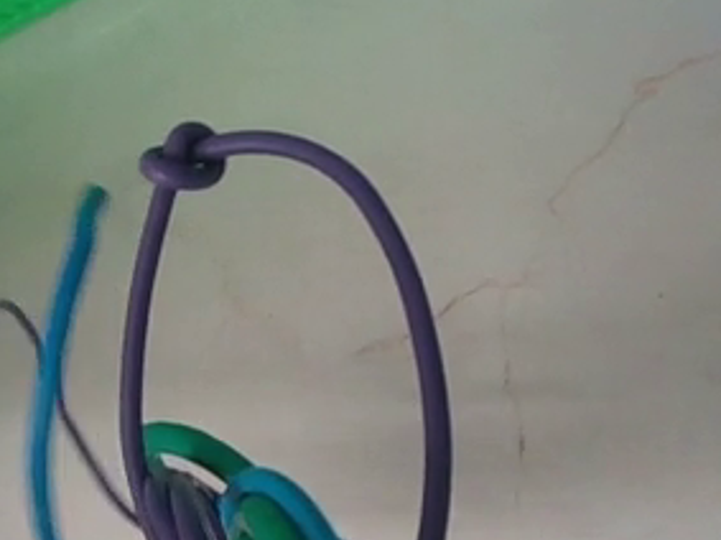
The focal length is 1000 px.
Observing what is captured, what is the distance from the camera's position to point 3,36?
292 mm

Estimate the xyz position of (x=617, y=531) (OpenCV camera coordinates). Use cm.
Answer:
(5.1, 5.2, 19.6)

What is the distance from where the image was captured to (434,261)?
224mm

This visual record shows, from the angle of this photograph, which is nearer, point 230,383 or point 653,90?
point 653,90

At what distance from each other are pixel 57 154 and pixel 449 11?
12.2 centimetres

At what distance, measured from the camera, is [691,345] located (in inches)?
7.64

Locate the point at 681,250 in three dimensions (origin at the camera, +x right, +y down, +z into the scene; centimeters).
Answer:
(6.2, -0.3, 19.8)

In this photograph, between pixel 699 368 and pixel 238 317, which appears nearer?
pixel 699 368

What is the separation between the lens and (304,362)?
238 mm

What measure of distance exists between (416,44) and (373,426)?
0.283 feet

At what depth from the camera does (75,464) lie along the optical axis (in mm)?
271

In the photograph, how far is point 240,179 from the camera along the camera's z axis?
0.253m

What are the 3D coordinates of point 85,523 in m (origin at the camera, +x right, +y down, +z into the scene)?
(-0.076, 0.069, 0.267)

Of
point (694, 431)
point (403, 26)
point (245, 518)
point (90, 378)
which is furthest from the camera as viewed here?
point (90, 378)

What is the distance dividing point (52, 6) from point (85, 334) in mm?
90

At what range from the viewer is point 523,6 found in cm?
22.1

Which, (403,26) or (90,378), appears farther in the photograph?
(90,378)

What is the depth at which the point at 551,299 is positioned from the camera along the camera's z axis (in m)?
0.209

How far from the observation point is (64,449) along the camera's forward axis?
274 millimetres

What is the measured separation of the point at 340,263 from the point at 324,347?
0.020m

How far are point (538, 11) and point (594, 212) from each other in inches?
1.77

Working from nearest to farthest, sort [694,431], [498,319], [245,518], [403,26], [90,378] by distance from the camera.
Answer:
[245,518] < [694,431] < [498,319] < [403,26] < [90,378]
